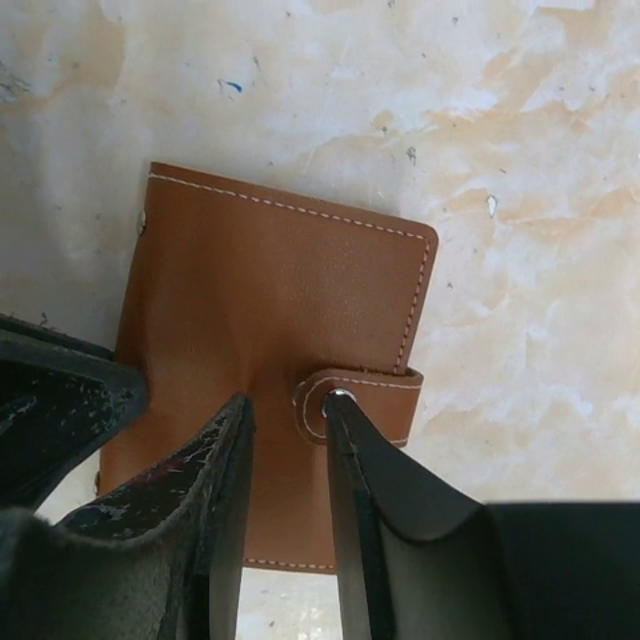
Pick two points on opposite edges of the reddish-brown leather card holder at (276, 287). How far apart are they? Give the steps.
True size ≈ 8.4 cm
Edge pixels: (118, 347), (415, 405)
Size in pixels = sqrt((415 - 118)^2 + (405 - 347)^2) = 303 px
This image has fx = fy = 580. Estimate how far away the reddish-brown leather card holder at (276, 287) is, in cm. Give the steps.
Distance = focal length * true size / size in pixels = 580 * 8.4 / 303 = 16.1 cm
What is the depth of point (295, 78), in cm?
15.6
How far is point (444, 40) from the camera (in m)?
0.163
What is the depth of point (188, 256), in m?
0.150
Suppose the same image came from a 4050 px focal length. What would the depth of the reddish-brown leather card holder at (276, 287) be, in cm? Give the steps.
Distance = focal length * true size / size in pixels = 4050 * 8.4 / 303 = 112.3 cm
